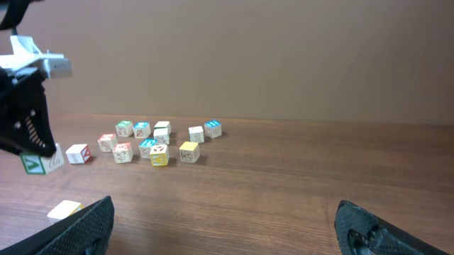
If something were placed exactly halfway between the white wooden cube at (78, 152) and the blue-edged cube at (213, 131), would it appear to the left of the white wooden cube at (78, 152)? no
Drawing a vertical divider line midway between the cat cube at (189, 153) and the white wooden cube at (78, 152), which side of it is the white wooden cube at (78, 152) on, left or right? left
